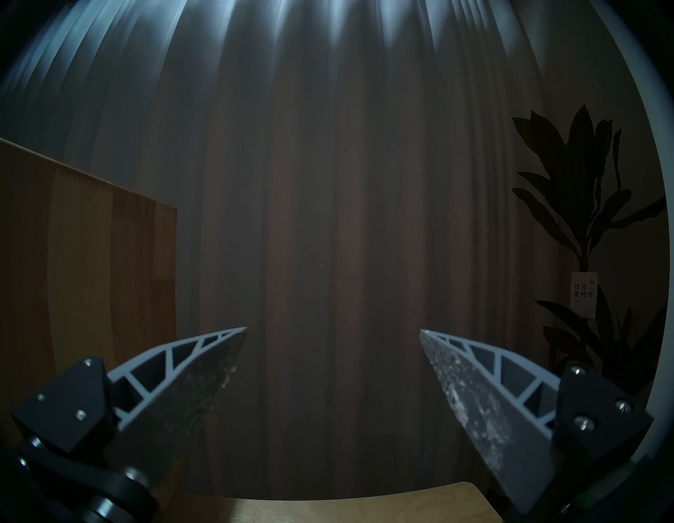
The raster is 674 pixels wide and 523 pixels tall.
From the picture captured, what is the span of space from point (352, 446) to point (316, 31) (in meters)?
1.538

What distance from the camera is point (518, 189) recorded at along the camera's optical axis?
738 millimetres

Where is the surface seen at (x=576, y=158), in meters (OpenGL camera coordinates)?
(0.688, 0.286, -0.591)

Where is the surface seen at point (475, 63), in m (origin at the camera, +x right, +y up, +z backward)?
(0.580, 0.799, -0.891)

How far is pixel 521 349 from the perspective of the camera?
88.1 centimetres

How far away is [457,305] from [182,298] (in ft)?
3.064

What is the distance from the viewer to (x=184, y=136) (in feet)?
2.779

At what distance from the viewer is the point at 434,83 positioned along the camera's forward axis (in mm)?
887

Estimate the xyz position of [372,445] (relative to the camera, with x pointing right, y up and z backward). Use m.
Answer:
(0.137, -0.647, -0.823)

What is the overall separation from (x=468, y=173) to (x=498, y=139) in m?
0.211

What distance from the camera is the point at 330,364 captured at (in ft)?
2.713

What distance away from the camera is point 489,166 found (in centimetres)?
88.1

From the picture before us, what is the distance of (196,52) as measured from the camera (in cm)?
86.1

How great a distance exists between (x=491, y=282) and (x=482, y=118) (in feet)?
2.027

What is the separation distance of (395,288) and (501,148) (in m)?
0.674

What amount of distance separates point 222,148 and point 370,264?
64.7cm

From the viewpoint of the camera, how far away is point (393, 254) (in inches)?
33.58

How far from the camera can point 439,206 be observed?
0.870m
